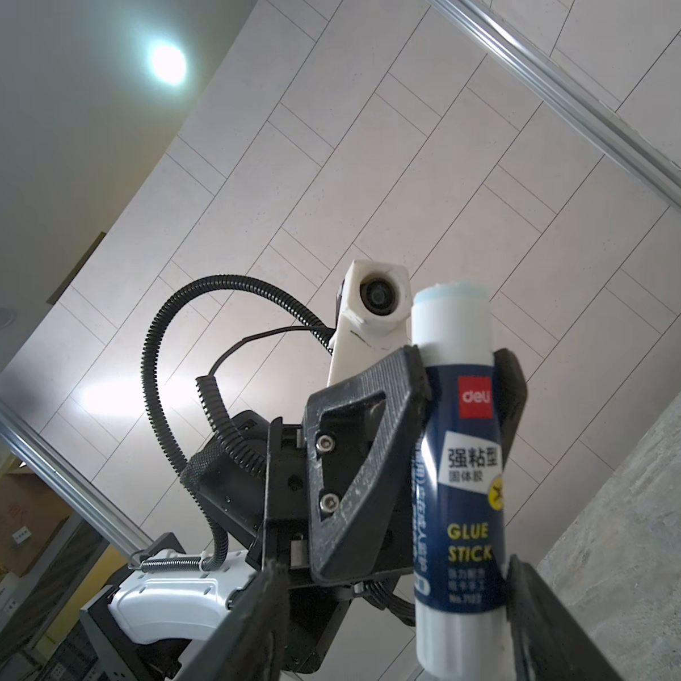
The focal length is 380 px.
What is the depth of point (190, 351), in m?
0.710
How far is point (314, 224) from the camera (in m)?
0.691
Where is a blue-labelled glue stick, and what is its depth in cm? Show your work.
Location: (459, 547)
Endpoints: (413, 483), (502, 481)
Span in the image = √((502 - 413)² + (483 - 481)²) = 89 px
Real span ≈ 2.2 cm
Depth = focal length × real span / span in the image = 380 × 2.2 / 89 = 9.4 cm
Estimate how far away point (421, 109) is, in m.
0.670
